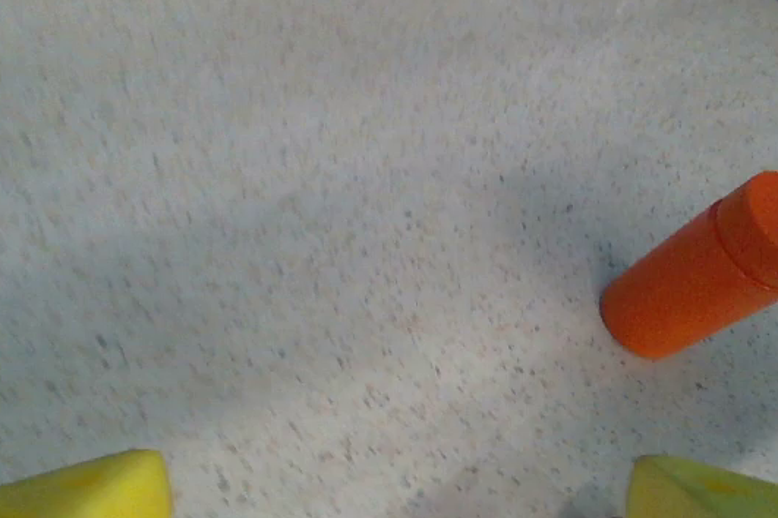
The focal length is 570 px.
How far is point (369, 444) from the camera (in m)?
0.260
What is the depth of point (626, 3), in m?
0.493
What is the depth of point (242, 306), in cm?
27.6
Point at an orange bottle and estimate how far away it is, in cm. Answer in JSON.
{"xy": [767, 239], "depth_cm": 23.3}
